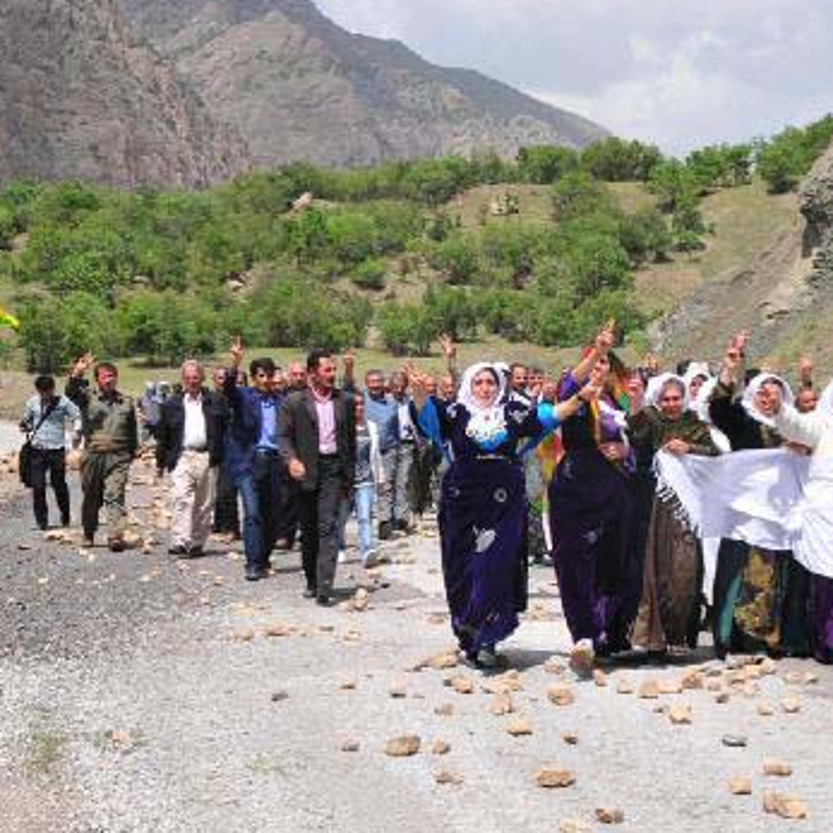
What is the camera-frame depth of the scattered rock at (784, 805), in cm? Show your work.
Opposite edges: (761, 798), (806, 814)
Actual size across the view: about 20.3 cm
Apparent size = sqrt((806 - 761)^2 + (814 - 798)^2) = 48 px
Focal length: about 1490 px
Distance = focal length * actual size / apparent size = 1490 * 20.3 / 48 = 630.1 cm
